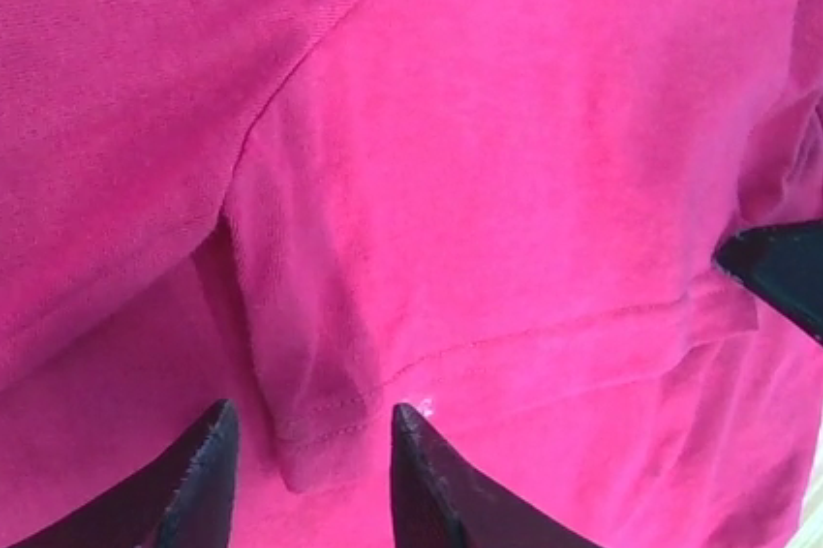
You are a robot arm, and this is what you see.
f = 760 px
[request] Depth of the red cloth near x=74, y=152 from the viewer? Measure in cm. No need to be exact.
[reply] 12
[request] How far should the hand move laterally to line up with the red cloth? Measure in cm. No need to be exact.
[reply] 4 to the left
